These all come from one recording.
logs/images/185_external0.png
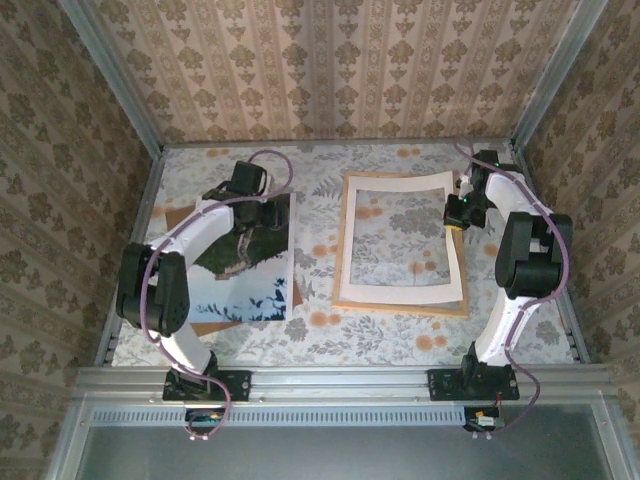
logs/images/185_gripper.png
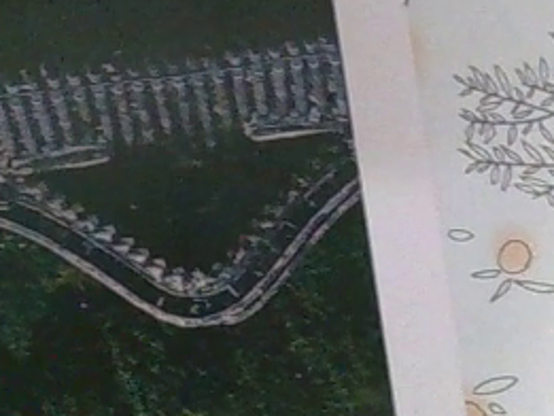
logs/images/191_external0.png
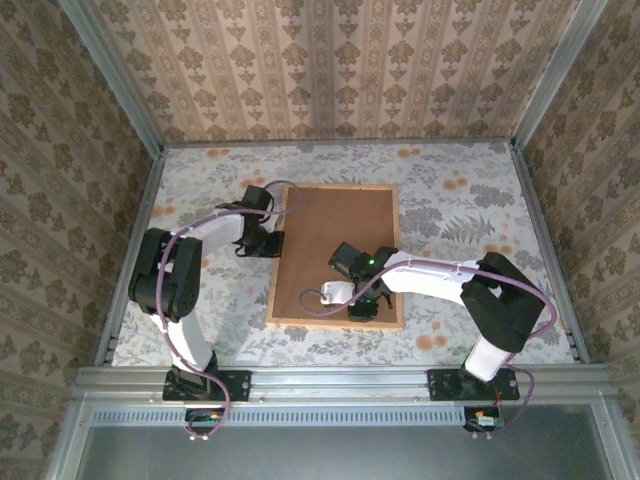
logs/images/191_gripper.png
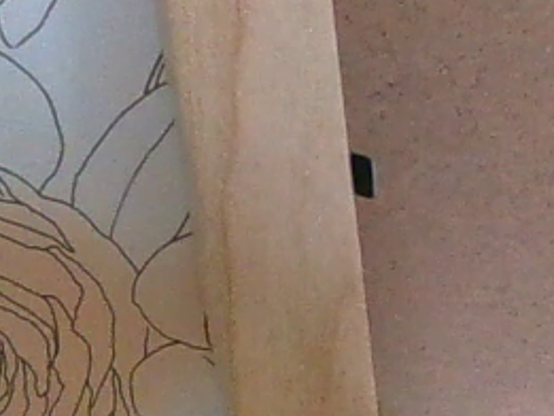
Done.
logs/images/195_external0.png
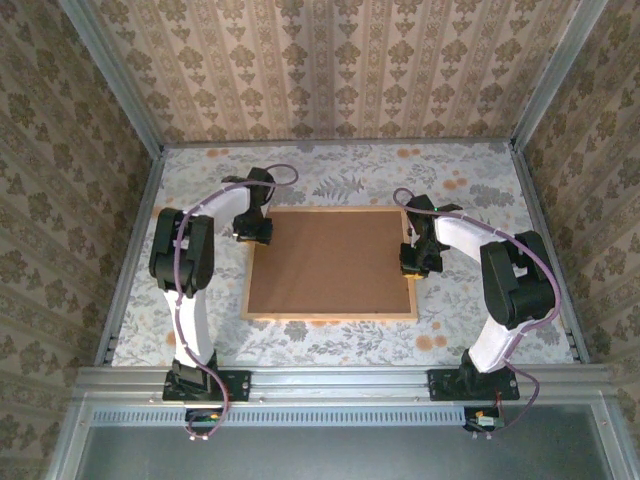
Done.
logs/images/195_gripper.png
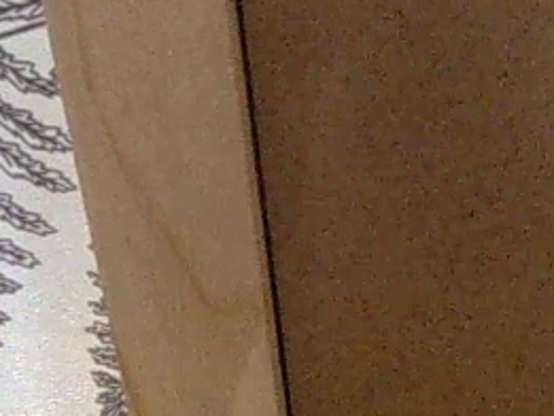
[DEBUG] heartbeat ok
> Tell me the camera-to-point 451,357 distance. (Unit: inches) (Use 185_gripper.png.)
Maybe 7.6 in.
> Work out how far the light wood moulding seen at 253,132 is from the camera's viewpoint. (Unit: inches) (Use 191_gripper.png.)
Depth: 3.2 in.
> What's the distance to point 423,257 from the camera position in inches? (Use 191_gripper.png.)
Around 3.9 in.
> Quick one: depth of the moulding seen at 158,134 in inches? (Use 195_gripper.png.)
Looks like 3.0 in.
